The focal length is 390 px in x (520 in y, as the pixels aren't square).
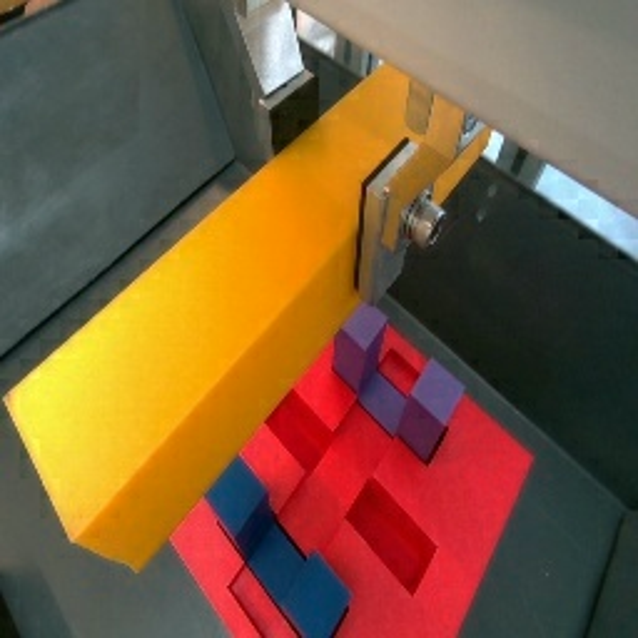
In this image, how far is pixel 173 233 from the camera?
0.491m

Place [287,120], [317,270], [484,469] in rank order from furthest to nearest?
1. [484,469]
2. [287,120]
3. [317,270]

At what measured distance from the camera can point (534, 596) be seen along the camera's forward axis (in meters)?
0.324

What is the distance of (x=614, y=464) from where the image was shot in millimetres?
348

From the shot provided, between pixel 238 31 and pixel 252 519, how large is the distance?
21.5 cm

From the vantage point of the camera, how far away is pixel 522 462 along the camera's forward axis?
317 mm

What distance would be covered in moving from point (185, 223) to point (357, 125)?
0.401 metres

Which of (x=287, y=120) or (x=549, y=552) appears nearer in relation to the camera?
(x=287, y=120)

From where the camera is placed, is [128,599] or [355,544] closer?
[355,544]

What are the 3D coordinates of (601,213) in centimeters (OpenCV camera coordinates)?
(23.7, -6.5, 31.4)

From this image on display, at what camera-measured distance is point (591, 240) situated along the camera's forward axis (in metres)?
0.283

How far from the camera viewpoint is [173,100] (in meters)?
0.489

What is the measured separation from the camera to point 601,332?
307mm

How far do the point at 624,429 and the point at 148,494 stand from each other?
0.388 meters

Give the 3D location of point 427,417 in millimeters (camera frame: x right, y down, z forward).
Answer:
(84, 54, 281)

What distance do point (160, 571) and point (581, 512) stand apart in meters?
0.378

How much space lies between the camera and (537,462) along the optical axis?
0.373 meters

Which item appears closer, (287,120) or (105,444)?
(105,444)

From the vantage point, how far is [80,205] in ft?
1.450

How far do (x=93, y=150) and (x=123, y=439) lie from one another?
447 mm

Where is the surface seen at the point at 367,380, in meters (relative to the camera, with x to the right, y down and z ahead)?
(0.050, 0.041, 0.346)

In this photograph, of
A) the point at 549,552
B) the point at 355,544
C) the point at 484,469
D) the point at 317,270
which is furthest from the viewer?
the point at 549,552

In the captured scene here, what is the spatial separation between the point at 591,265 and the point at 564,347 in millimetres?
66
